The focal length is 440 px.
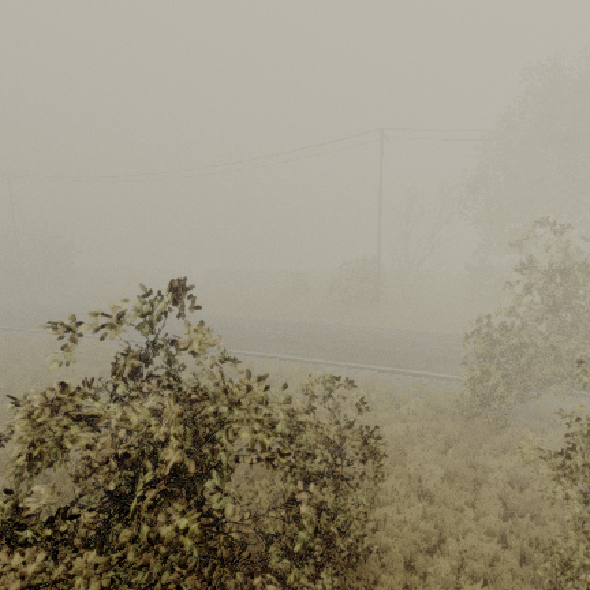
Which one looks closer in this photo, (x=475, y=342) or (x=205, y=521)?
(x=205, y=521)

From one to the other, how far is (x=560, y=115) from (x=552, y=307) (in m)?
13.9

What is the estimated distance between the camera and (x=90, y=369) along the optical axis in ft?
65.0

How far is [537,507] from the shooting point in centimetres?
942

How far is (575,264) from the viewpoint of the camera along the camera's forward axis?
1210cm

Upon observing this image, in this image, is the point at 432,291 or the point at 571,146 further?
the point at 432,291

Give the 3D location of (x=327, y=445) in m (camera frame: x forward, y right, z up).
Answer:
(7.01, 0.54, -2.54)

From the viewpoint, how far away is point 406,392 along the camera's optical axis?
49.9ft

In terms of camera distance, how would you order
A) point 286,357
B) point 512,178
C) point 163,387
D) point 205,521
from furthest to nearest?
point 512,178 → point 286,357 → point 163,387 → point 205,521

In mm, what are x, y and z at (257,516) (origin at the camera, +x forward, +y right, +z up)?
(4497, -403, -2414)

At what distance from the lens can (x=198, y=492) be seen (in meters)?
5.17

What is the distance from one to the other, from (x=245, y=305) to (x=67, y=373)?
1659 cm

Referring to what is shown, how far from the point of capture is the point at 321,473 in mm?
7216

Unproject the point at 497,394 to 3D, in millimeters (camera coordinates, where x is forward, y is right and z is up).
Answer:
(12622, 6099, -3014)

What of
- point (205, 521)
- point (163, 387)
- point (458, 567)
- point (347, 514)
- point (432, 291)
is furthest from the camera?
point (432, 291)

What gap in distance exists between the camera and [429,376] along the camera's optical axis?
17.8 meters

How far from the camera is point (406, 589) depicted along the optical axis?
7465mm

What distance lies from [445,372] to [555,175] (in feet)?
45.6

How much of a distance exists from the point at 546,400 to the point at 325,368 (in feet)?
29.2

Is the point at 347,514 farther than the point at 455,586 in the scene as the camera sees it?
No

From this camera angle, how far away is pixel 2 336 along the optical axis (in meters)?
28.2

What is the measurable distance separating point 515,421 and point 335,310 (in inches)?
760
